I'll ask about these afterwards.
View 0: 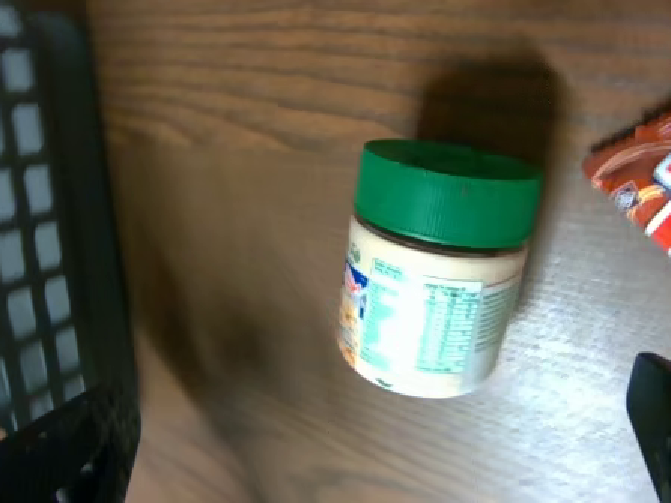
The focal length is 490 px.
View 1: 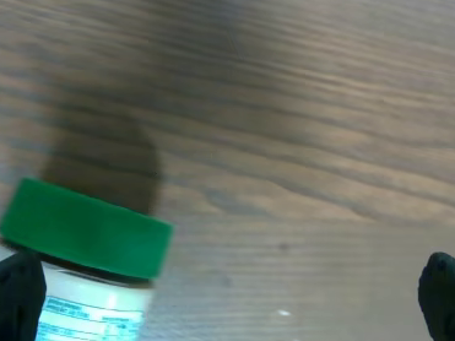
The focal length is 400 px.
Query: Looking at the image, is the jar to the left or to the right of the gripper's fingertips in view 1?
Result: left
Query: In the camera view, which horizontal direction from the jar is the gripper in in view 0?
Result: left
